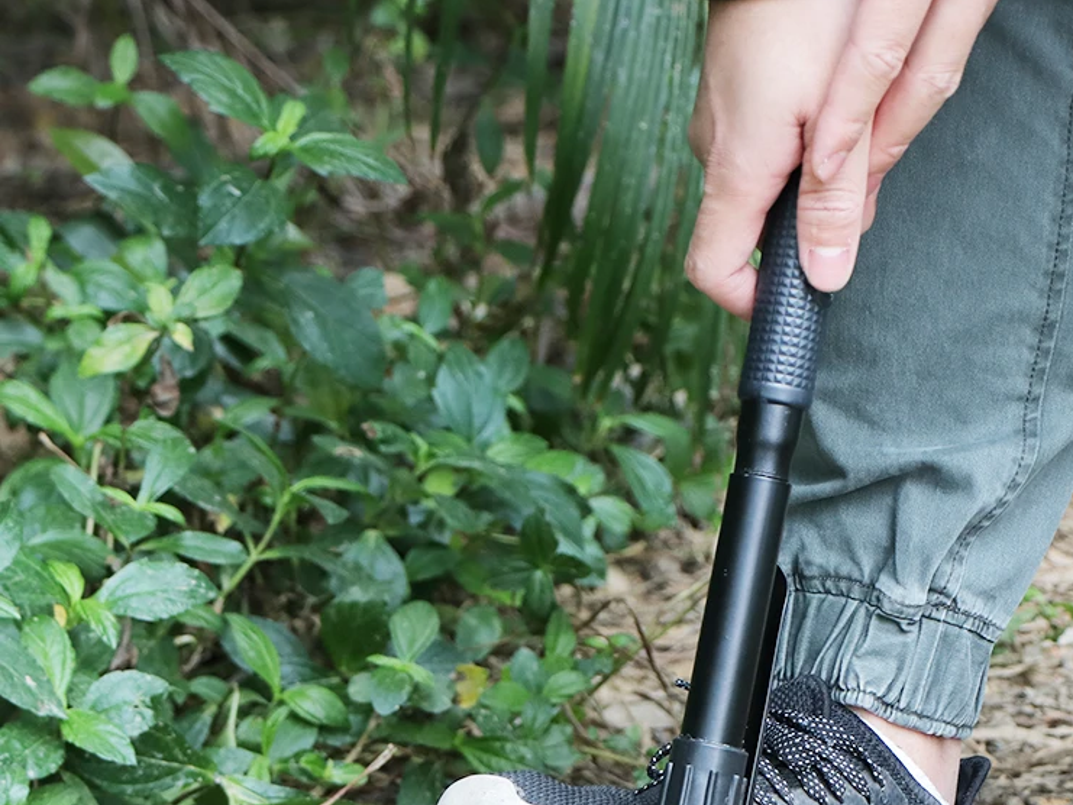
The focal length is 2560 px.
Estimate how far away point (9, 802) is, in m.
0.997
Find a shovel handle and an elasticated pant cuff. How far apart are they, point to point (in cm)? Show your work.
Shovel handle: at (739, 603), depth ≈ 90.3 cm
Elasticated pant cuff: at (888, 658), depth ≈ 98.8 cm
Difference across the image ≈ 6.1 cm
Depth difference = 98.8 − 90.3 = 8.5 cm
Distance = √(difference across the image² + depth difference²) = √(6.1² + 8.5²) = 10.5 cm
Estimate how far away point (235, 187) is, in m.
1.260
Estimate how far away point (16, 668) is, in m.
1.014
